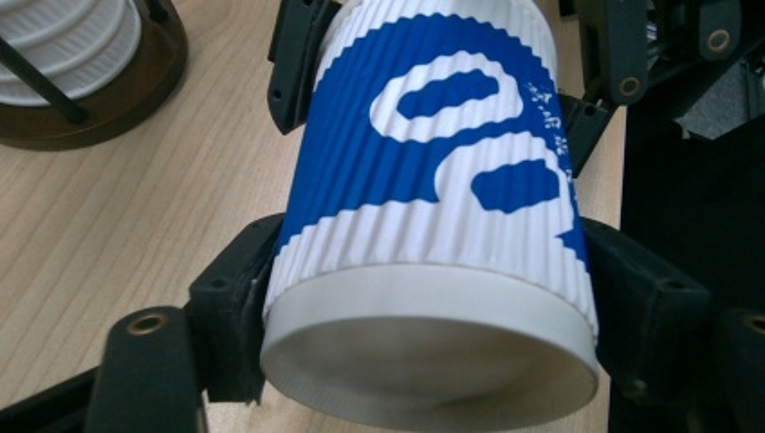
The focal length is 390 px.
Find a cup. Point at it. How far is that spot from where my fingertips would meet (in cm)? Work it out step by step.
Where the fingertips would meet: pixel (416, 242), depth ≈ 11.4 cm
Cup: pixel (428, 313), depth ≈ 5.0 cm
Forward = object depth - fingertip depth = 5.0 - 11.4 = -6.4 cm
Right of the fingertips ≈ -0.4 cm
Down from the fingertips ≈ 0.5 cm
Distance = √(forward² + right² + down²) = √((-6.4)² + (-0.4)² + 0.5²) = 6.4 cm
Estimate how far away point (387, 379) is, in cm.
7.2
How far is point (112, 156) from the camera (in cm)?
17.6
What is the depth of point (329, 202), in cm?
6.2
